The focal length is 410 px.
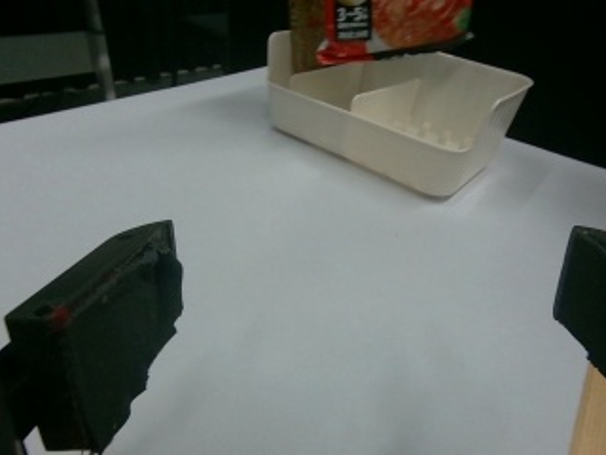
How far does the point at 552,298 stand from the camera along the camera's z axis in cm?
26.6

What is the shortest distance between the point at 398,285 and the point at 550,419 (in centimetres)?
10.9

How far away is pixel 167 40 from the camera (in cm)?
236.5

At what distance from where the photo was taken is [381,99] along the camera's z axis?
0.40m

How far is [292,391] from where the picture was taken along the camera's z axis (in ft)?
0.65

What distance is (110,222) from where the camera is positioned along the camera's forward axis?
0.29m

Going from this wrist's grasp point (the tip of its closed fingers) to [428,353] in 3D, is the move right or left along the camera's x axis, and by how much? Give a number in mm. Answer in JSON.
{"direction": "right", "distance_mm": 52}

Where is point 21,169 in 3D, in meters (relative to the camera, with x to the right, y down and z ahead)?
(-0.221, -0.046, 0.337)

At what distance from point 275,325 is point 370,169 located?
0.689 feet

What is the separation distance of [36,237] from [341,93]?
1.102ft

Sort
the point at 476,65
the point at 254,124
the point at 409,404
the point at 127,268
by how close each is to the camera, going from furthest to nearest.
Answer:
1. the point at 254,124
2. the point at 476,65
3. the point at 409,404
4. the point at 127,268

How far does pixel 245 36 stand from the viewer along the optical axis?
1375 millimetres

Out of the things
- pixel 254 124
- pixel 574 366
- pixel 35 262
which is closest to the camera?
pixel 574 366

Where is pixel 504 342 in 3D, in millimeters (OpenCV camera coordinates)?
(118, 67, 233)

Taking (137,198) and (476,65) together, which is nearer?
(137,198)

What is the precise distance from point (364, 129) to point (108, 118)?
26.3 centimetres

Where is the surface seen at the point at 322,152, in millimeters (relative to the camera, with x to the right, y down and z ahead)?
(21, -75, 414)

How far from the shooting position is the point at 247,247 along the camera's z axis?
28.4 centimetres

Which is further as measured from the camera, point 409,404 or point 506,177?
point 506,177

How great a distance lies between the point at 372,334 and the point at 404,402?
0.04m

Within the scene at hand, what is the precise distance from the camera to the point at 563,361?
22.5 centimetres

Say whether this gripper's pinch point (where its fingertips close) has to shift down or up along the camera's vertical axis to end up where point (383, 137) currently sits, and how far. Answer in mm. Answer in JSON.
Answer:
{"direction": "up", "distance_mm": 85}

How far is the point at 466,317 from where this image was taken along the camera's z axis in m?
0.25

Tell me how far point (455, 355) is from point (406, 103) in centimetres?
29.8

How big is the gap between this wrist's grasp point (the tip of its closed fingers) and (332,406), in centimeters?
11.2

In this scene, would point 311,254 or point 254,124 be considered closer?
point 311,254

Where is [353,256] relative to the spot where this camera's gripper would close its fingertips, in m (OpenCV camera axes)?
(0.018, 0.013, 0.173)
